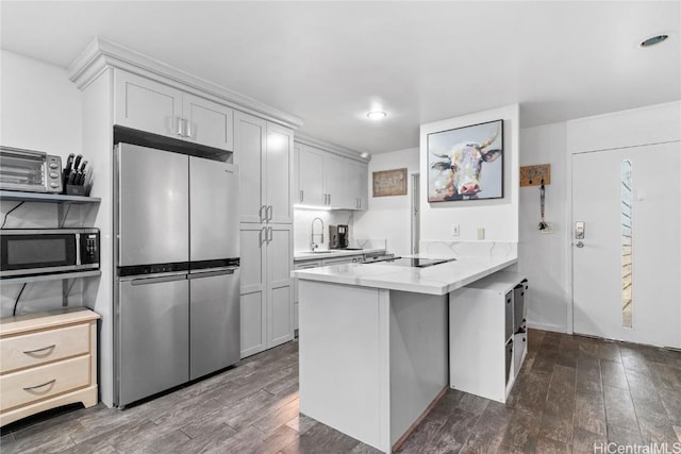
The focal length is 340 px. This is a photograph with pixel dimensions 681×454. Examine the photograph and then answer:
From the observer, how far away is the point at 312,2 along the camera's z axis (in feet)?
5.83

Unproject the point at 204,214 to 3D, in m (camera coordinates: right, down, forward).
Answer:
(-1.06, -0.10, 2.63)

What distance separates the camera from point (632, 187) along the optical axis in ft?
11.1

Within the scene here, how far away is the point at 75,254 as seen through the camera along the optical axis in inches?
87.2

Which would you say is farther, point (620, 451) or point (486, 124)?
point (486, 124)

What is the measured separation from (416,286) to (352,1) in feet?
4.94

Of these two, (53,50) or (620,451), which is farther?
(53,50)

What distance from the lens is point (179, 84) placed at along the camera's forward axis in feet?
8.31

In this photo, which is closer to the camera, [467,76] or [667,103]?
[467,76]

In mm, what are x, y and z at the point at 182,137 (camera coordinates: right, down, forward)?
(-1216, -688, 2586)

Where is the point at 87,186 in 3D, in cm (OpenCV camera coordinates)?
(-182, -29, 242)

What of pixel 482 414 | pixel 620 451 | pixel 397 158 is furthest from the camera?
pixel 397 158

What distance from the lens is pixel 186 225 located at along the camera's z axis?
8.24 feet

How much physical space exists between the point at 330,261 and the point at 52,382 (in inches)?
106

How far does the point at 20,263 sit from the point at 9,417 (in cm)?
87

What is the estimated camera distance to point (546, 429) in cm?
194

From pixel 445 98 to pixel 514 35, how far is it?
97 cm

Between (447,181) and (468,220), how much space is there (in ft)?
1.54

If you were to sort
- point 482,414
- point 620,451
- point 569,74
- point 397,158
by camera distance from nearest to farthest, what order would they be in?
point 620,451 < point 482,414 < point 569,74 < point 397,158

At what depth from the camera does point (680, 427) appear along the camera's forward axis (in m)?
1.94

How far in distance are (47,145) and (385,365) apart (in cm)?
275

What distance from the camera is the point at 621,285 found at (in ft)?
11.3

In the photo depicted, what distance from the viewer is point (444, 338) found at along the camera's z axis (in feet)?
7.92
